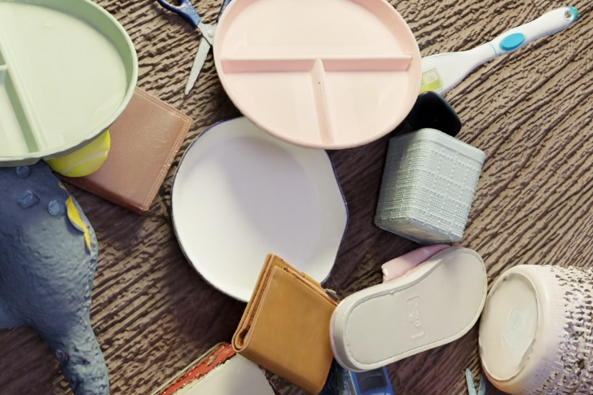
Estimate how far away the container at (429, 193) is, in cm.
87.9
